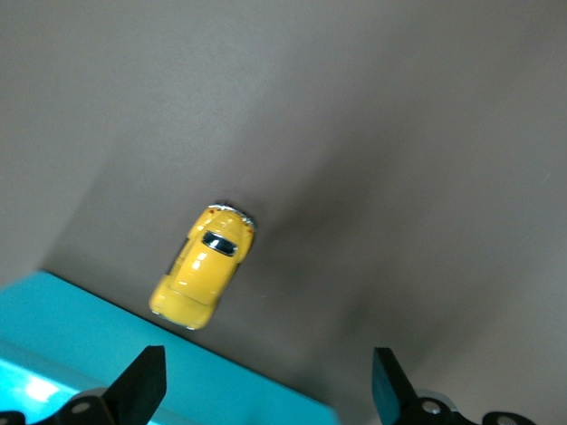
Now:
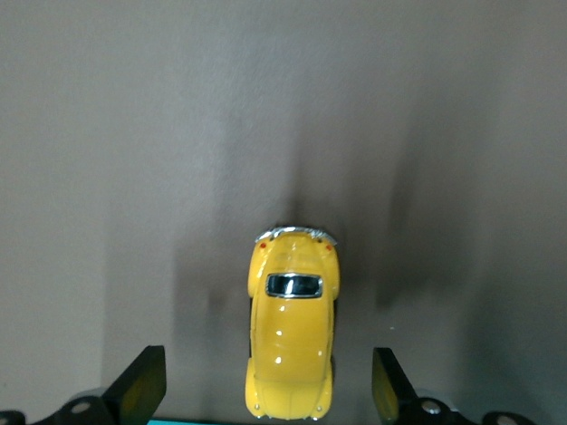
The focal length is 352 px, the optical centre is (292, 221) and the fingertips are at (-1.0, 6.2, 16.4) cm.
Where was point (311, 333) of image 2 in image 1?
[214, 276]
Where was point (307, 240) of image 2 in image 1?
[239, 221]
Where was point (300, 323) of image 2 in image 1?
[210, 267]
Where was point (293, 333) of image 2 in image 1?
[203, 271]
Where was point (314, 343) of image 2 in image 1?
[213, 284]
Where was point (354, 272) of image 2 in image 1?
[259, 253]
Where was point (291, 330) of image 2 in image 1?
[203, 269]
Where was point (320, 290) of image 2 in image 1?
[233, 253]
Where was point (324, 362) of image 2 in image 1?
[214, 298]
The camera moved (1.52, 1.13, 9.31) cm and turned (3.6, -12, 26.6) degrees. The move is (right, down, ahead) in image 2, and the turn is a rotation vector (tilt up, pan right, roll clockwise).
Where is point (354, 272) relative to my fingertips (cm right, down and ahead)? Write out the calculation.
Same point in image 1: (259, 253)
Lens distortion: small
Corrected for the turn = (259, 253) rotated by (-3.6, 12, -26.6) degrees = (354, 270)
Shift in y = 270 − 272 = -2 px, too small to triangulate
Depth ≈ 18.8 cm
Right of the camera = (x − centre x) × depth / focal length = (354 − 292) × 18.8 / 352 = 3.3 cm
Down from the camera = (y − centre y) × depth / focal length = (272 − 221) × 18.8 / 352 = 2.7 cm
From the fingertips = (right, down, depth) − fingertips = (3.3, 2.7, 18.8) − (-1.0, 6.2, 16.4) = (4.3, -3.5, 2.4) cm
If I closed now, would that point be between the fingertips? no
